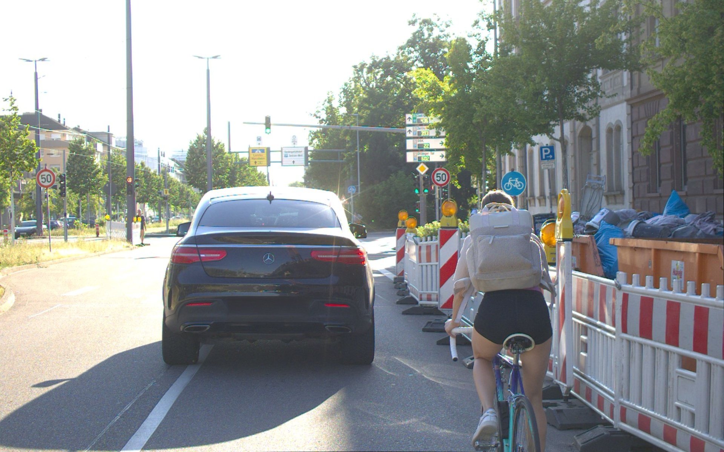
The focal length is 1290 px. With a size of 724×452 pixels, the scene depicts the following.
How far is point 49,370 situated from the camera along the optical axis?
1195 centimetres

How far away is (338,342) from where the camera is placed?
12.2m

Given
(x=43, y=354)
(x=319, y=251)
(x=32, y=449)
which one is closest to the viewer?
(x=32, y=449)

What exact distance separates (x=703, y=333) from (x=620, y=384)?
5.03 ft

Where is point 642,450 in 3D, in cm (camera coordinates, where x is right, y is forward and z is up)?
(174, 797, -141)

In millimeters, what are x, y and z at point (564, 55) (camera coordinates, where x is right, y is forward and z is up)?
(4380, 27670, 3529)

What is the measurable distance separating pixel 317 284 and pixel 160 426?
2.67 m

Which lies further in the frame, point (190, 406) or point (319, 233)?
point (319, 233)

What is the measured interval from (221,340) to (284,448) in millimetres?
3913

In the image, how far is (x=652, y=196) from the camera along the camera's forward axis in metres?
35.9

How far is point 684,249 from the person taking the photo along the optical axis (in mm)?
11480

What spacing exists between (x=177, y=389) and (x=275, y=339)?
119 centimetres

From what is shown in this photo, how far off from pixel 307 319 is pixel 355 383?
714 millimetres

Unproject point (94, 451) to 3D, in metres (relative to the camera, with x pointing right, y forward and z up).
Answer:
(-1.64, 8.01, -1.42)

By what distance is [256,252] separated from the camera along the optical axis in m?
11.4

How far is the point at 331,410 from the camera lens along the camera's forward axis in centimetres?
988

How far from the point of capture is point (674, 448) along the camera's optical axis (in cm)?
733

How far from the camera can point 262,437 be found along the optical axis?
859cm

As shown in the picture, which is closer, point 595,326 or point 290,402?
point 595,326

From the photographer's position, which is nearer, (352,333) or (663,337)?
(663,337)

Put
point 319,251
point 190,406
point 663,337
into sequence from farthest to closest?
1. point 319,251
2. point 190,406
3. point 663,337

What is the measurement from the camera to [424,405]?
1010 centimetres

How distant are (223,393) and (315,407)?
3.72 feet
